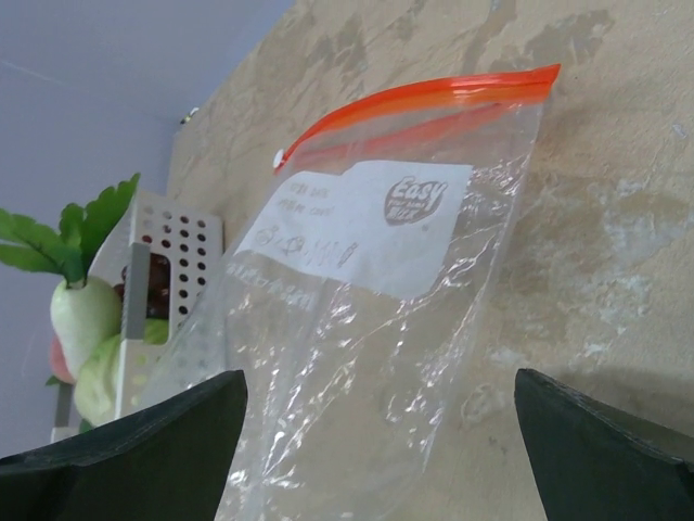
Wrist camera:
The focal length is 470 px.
Estimate how far from the lens point [4, 339] is.
About 0.564 m.
From this vantage point, how far off is point [641, 423]?
About 0.093 m.
Range to point [181, 403]?
About 0.109 m.
I want to know how far point [572, 216] is from the camera.
About 0.169 m.
What depth does the camera see point [181, 39] at?
About 0.530 m.
